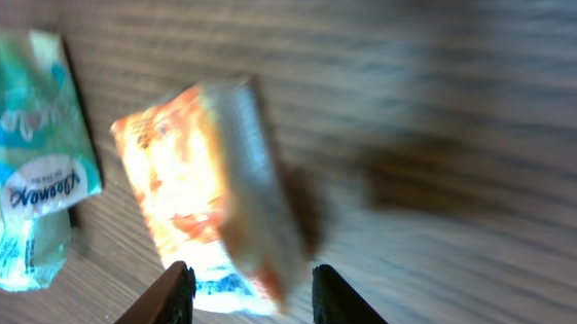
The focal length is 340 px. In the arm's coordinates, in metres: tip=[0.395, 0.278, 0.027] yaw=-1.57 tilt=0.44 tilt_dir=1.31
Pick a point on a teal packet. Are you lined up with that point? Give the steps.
Teal packet: pixel (15, 165)
Going straight down, the gripper lands at: (295, 231)
Offset right in the picture ≈ -0.103 m
Offset up in the picture ≈ 0.019 m
Picture right, in the arm's axes = (cos(yaw), sin(yaw)) = (cos(-1.57), sin(-1.57)) = (0.001, -1.000)
Picture up, in the arm's axes = (-sin(yaw), cos(yaw)) = (1.000, 0.001)
Move = offset right * picture right + offset up * picture up = -0.103 * (0.001, -1.000) + 0.019 * (1.000, 0.001) = (0.019, 0.103) m
Target = tip + move = (0.395, 0.278) + (0.019, 0.103) = (0.414, 0.381) m
Distance to move = sqrt(0.019^2 + 0.103^2) = 0.105 m
Lined up (within 0.02 m)? 0.105 >= 0.02, so no
